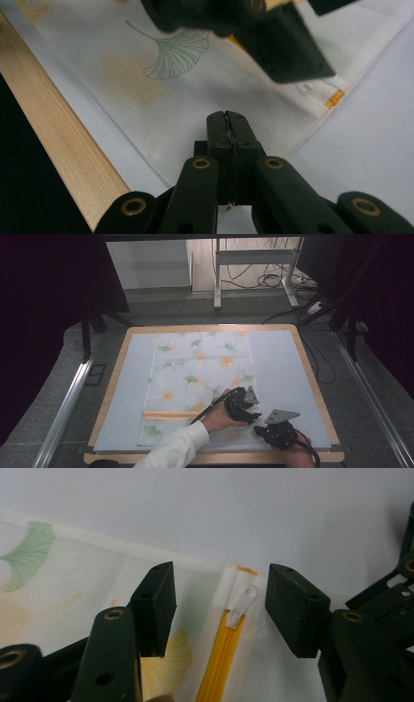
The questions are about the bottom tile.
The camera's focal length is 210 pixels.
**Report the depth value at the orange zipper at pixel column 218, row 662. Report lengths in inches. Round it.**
about 4 in

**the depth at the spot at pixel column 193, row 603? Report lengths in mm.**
about 127 mm

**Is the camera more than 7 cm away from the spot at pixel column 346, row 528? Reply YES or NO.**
YES

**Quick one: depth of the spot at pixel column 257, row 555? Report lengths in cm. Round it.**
about 14 cm

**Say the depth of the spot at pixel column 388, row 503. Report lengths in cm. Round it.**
about 15 cm

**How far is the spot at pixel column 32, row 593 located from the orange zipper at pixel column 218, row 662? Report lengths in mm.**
about 126 mm

